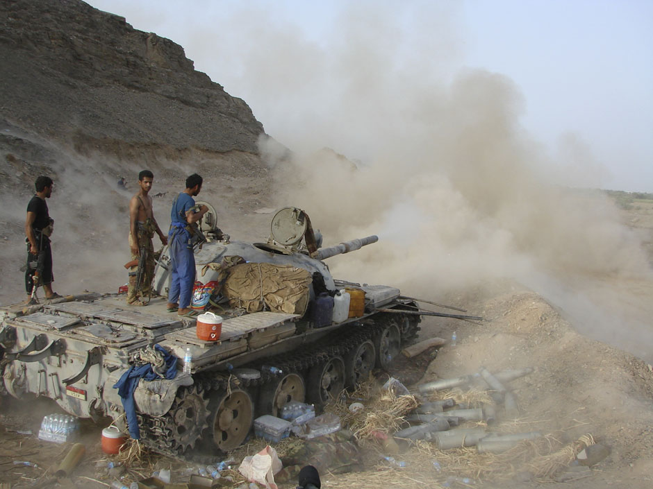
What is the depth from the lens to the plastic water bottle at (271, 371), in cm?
618.4
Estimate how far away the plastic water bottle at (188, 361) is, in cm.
501.2
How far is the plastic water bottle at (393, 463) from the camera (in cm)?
577.3
